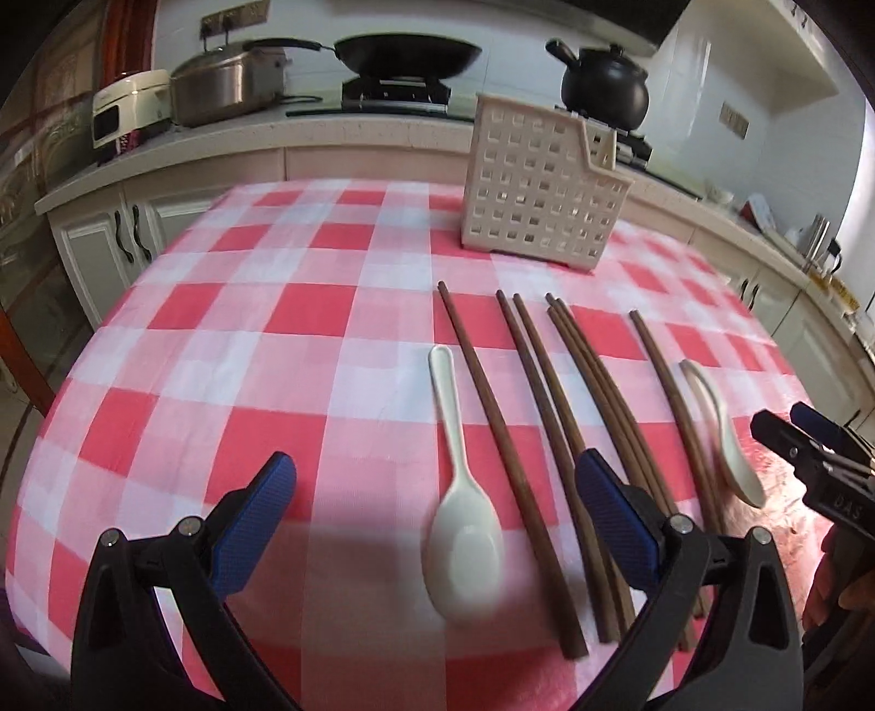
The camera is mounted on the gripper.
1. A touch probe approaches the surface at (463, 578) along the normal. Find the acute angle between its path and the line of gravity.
about 14°
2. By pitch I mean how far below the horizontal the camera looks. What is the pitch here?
about 45°
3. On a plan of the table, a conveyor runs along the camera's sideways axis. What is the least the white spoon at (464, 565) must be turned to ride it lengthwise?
about 90°
